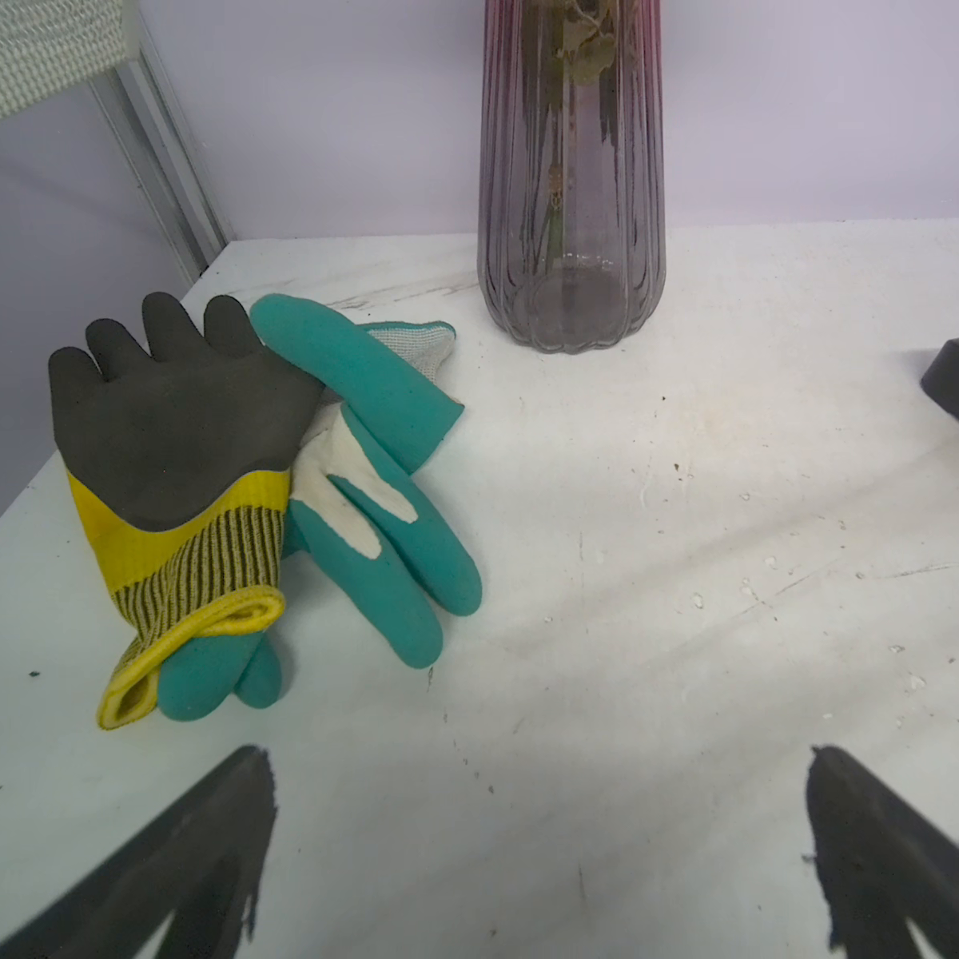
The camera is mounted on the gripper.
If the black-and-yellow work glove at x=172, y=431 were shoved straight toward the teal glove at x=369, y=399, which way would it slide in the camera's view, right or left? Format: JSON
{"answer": "right"}
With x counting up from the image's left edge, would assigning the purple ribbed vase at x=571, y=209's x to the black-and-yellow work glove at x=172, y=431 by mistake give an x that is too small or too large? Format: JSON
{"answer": "too large"}
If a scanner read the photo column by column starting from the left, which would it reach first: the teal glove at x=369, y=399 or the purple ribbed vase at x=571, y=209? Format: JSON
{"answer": "the teal glove"}
